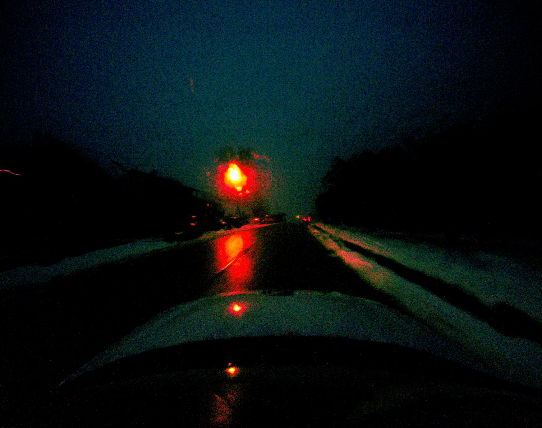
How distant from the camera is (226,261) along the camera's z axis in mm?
6745

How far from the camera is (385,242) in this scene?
357 inches

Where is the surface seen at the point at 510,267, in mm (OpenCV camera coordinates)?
(6581, 1504, 5665)

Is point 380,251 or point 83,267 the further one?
point 380,251

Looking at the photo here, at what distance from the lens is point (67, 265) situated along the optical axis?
18.7 ft

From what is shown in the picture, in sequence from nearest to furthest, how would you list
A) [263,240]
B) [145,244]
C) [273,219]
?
[145,244], [263,240], [273,219]

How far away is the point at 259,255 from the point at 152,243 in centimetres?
587

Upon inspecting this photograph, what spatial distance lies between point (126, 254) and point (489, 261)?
39.1 feet

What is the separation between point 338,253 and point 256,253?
3.12 metres

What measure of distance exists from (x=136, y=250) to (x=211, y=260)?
3711mm

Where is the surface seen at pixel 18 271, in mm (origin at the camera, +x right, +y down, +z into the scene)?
(-6335, 1444, 5008)

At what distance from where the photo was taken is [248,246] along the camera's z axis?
10.00 meters

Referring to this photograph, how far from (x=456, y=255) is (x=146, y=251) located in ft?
36.0

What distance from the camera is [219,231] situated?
18353 mm

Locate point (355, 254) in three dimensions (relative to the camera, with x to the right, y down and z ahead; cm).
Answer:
(260, 133, 656)

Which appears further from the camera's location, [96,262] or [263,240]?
[263,240]

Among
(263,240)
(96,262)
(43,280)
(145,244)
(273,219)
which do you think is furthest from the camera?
(273,219)

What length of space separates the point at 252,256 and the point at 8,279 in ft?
19.3

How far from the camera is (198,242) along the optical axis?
1160 cm

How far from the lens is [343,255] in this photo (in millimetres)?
6833

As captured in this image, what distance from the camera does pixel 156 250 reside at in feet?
27.8

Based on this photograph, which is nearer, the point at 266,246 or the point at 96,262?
the point at 96,262

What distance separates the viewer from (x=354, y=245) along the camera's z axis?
361 inches
